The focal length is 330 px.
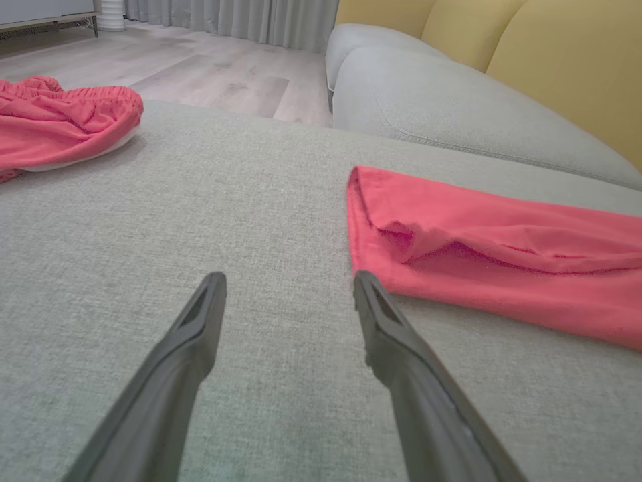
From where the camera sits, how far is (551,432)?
0.466ft

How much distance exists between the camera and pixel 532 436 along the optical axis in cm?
13.9

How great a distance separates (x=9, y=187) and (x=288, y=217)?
187 millimetres

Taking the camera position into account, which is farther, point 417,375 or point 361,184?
point 361,184

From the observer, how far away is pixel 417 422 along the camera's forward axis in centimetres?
6.7

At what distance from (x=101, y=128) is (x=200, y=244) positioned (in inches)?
5.65

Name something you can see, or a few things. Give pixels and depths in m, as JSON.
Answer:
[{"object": "yellow backrest", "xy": [596, 79], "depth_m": 0.899}]

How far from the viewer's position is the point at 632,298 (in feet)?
0.691

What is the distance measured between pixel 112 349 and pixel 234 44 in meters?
3.385

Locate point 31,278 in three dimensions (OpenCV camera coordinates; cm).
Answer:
(-14.0, 1.8, 14.3)

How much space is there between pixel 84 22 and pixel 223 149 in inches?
127.56

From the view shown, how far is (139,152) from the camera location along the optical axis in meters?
0.255

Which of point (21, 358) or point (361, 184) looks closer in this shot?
point (21, 358)

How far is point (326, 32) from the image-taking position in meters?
3.270

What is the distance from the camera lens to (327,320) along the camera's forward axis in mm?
160

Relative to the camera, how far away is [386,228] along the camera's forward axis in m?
0.213

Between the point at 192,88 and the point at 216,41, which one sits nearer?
the point at 192,88

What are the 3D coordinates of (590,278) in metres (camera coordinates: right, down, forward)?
(0.171, 0.024, 0.219)
